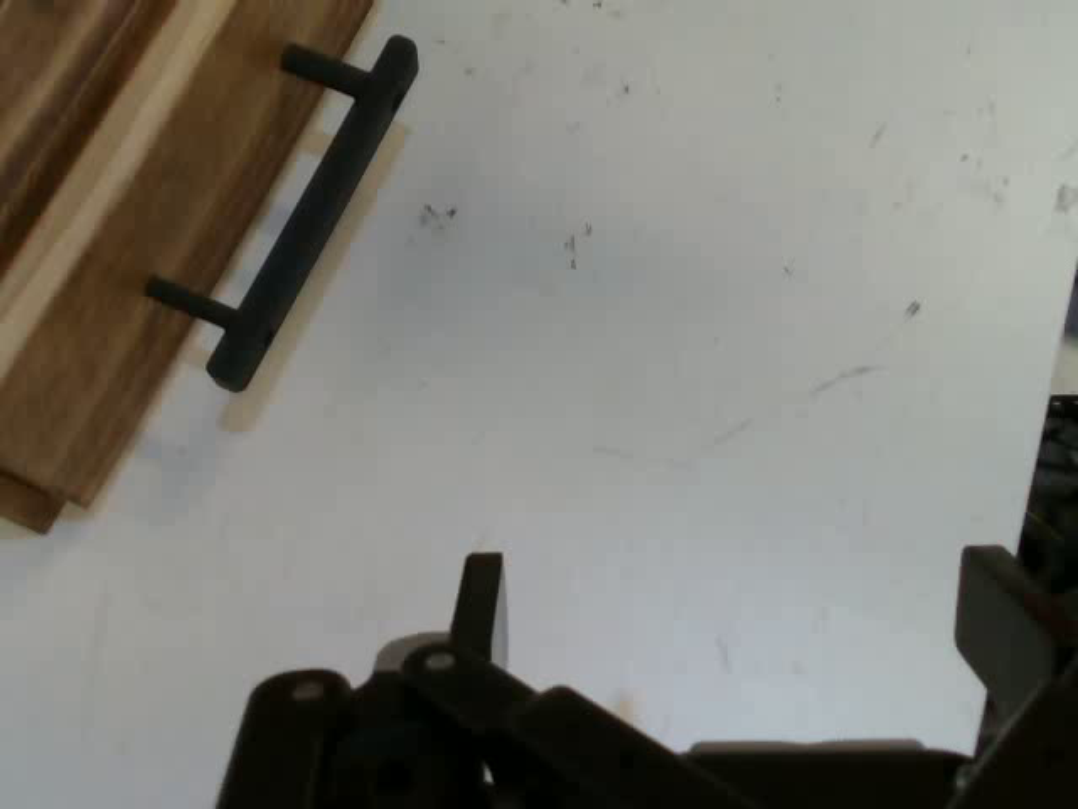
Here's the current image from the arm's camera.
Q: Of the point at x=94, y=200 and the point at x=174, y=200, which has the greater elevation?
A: The point at x=94, y=200
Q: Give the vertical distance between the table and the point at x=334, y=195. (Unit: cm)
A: 6.8cm
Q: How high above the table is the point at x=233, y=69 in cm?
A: 9.6cm
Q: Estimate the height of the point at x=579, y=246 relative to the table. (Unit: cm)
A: 0.0cm
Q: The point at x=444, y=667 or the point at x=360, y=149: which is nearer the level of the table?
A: The point at x=360, y=149
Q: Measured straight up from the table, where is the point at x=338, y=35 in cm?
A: 3.2cm
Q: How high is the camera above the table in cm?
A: 46.2cm
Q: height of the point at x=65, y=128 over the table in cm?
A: 13.0cm
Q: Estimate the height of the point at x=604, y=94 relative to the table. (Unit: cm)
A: 0.0cm
